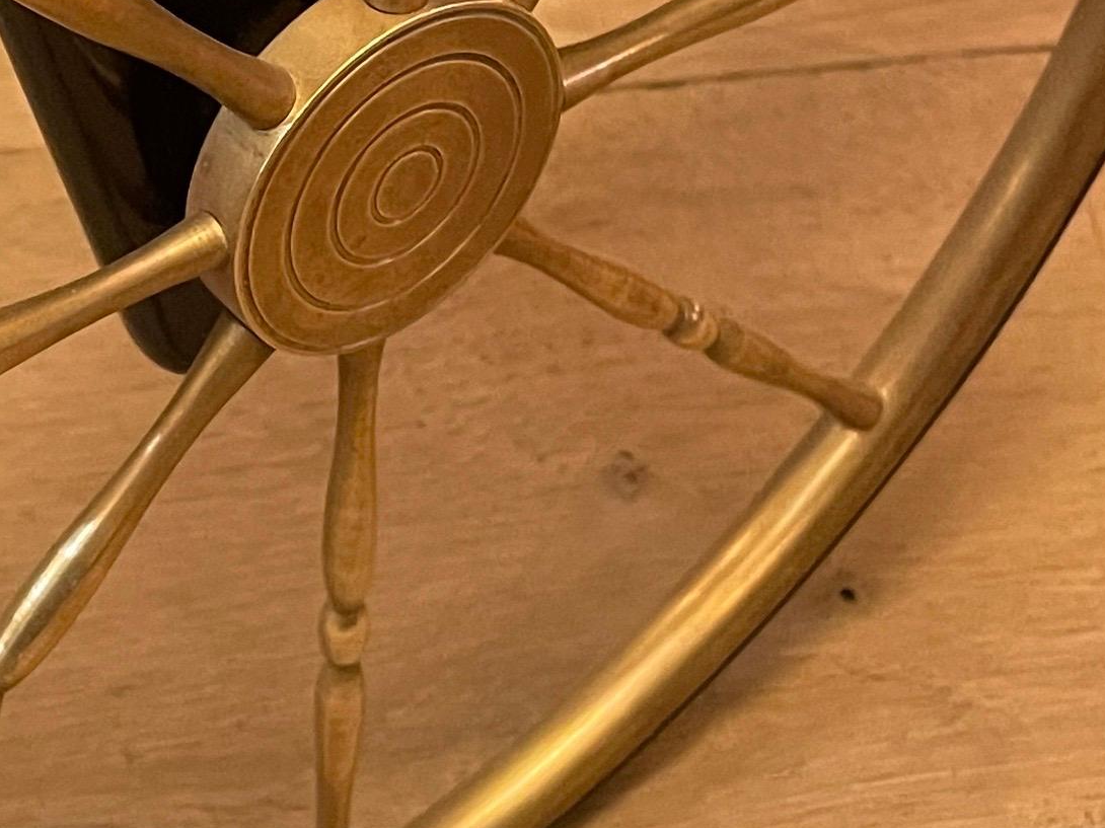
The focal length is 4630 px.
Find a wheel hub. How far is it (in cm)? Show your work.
Location: (382, 161)
Edges: (244, 323), (516, 3)
Span in the image = √((516 - 244)² + (323 - 3)²) = 420 px
Real span ≈ 5.3 cm
Distance = focal length · real span / span in the image = 4630 · 5.3 / 420 = 58.4 cm
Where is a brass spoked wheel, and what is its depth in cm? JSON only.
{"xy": [293, 100], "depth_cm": 56.3}
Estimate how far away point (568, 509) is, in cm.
73.8
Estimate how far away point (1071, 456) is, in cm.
74.2
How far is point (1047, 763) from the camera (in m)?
0.692
